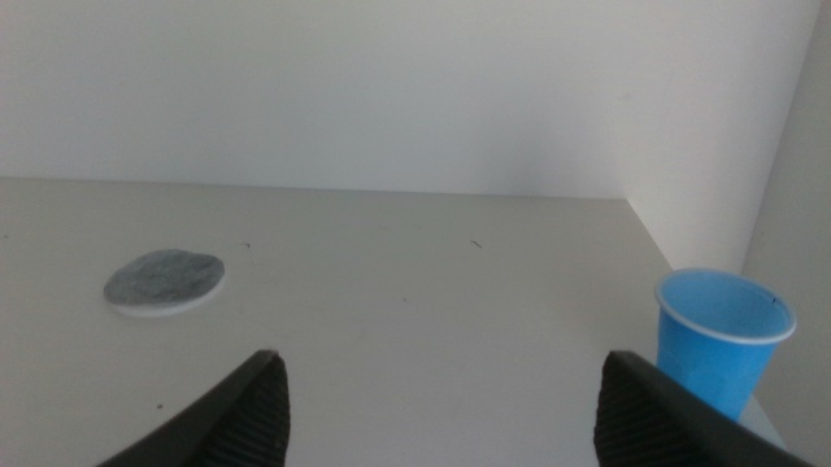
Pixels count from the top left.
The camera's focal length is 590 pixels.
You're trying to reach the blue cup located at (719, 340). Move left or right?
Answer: right
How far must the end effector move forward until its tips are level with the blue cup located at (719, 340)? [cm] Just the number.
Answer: 17.0
